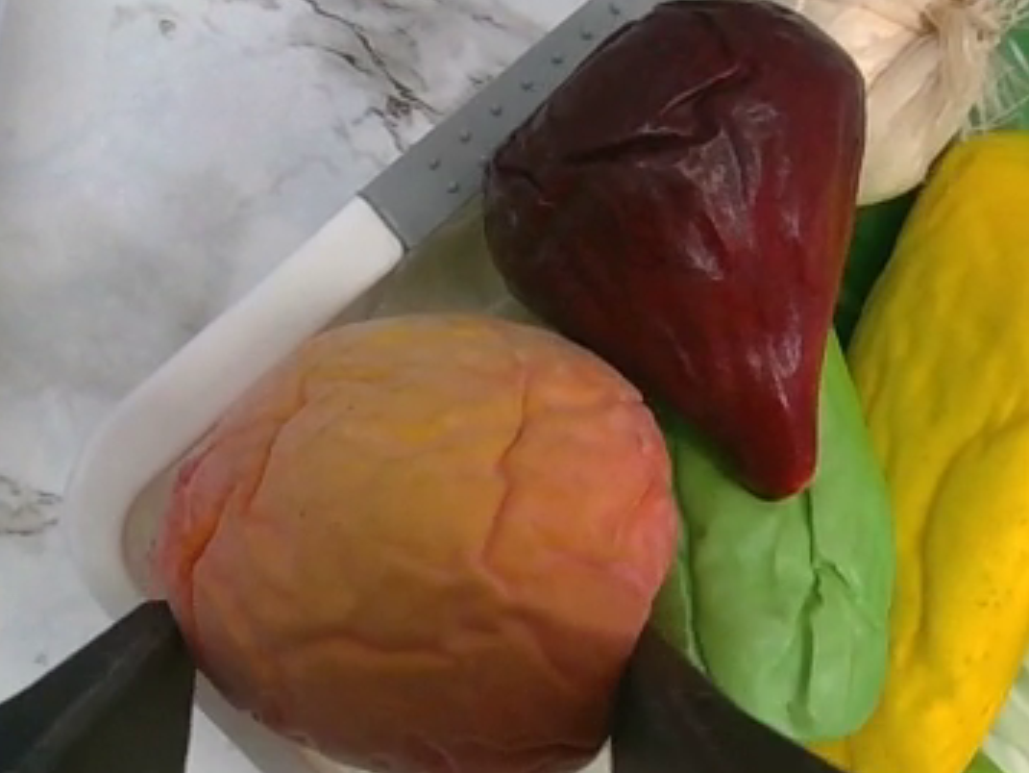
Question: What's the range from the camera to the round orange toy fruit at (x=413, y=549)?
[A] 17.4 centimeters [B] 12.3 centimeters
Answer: B

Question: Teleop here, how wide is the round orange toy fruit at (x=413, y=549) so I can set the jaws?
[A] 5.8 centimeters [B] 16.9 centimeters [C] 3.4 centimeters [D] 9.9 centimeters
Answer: A

